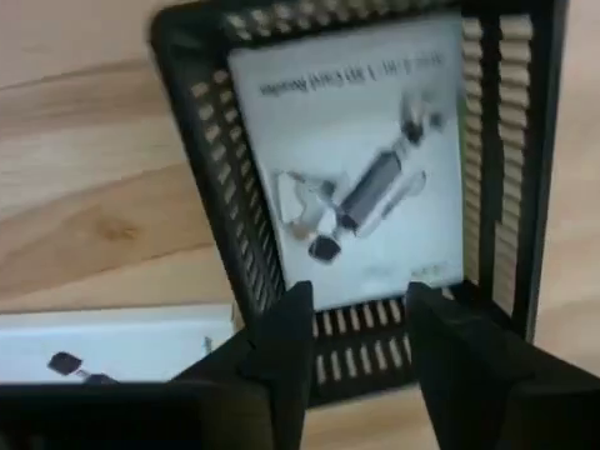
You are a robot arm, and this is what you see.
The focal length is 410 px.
> Where in the image can you see a white printed card?
x=351, y=163
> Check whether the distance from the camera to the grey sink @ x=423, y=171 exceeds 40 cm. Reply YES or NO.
This photo doesn't show any grey sink.
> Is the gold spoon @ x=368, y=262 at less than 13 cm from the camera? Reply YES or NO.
I can't tell, because I don't see any gold spoon.
